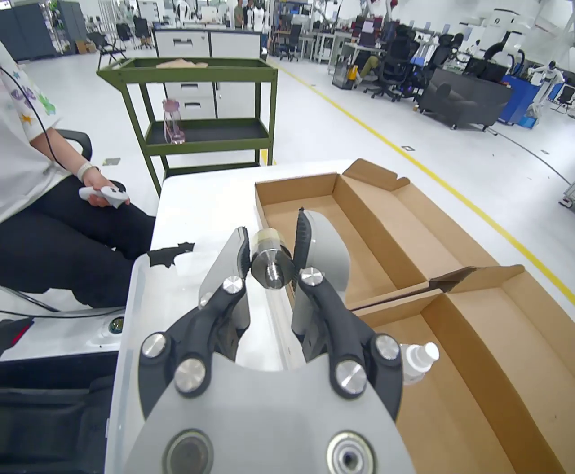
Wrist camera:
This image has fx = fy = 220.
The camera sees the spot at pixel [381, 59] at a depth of 129.6 inches.
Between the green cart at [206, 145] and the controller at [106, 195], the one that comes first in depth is the controller.
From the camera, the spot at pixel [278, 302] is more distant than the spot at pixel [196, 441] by 12.3 inches.
